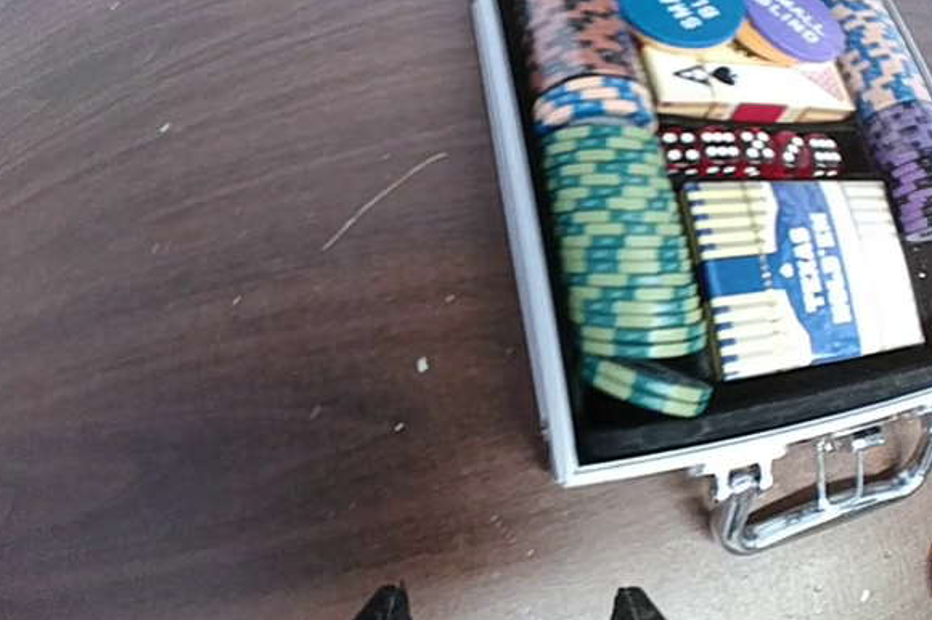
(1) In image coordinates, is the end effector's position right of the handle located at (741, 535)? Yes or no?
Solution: No
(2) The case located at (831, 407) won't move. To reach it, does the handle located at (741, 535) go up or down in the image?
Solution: up
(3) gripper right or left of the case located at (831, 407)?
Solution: left
